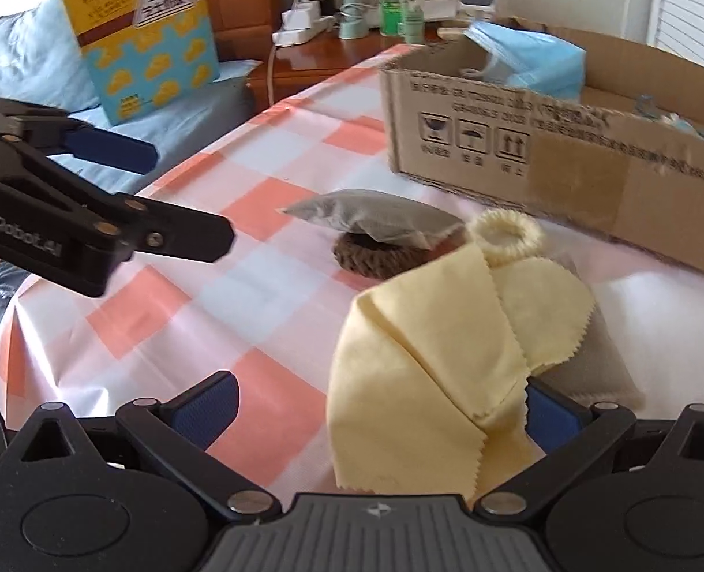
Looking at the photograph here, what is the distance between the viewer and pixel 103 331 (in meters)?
0.224

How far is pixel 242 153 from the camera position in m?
0.344

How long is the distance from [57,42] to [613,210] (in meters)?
1.084

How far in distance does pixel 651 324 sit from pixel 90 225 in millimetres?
228

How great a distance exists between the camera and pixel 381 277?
212 mm

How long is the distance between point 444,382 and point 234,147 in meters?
0.296

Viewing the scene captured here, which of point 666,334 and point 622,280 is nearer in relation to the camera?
point 666,334

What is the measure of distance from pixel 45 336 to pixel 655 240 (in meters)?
0.377

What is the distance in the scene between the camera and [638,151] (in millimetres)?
174

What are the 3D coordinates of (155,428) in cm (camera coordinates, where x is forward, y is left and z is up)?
(7.7, 4.0, -2.9)

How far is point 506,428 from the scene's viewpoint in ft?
0.417

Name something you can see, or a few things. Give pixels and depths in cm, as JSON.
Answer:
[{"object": "yellow cloth", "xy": [428, 368], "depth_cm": 14.0}]

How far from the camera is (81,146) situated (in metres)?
0.187

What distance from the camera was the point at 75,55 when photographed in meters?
0.702

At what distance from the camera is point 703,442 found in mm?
64

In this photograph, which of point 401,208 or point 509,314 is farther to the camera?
point 401,208

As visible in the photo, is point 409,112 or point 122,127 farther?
point 122,127

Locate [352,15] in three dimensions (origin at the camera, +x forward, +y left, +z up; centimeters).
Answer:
(74.6, 0.7, 54.5)
